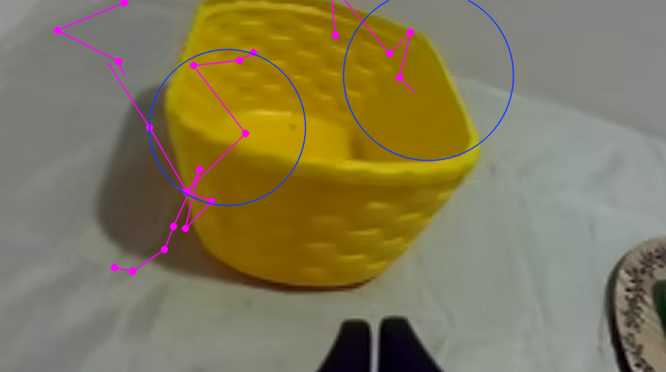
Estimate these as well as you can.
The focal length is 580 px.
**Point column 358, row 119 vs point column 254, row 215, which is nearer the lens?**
Point column 254, row 215 is closest.

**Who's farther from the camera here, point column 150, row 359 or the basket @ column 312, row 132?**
The basket @ column 312, row 132, I'd say.

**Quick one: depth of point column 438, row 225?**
Its depth is about 46.2 cm.

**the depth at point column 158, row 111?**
Roughly 49.9 cm.

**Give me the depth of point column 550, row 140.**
Depth: 62.9 cm.

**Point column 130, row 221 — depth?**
38.8 cm, roughly.

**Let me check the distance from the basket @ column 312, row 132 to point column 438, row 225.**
My estimate is 14.3 cm.

